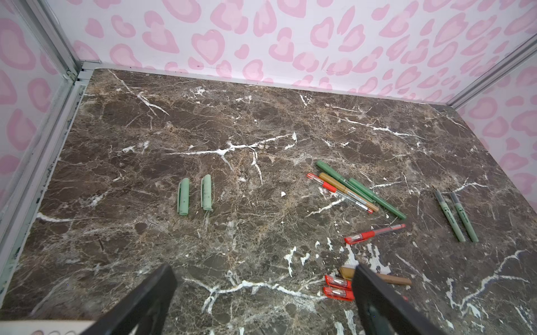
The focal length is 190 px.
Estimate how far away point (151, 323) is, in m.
0.079
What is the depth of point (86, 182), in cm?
29.1
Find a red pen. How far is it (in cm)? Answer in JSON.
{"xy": [351, 240], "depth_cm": 34.0}
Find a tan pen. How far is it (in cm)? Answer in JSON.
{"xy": [323, 176], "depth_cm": 39.2}
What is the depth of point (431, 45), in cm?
51.8
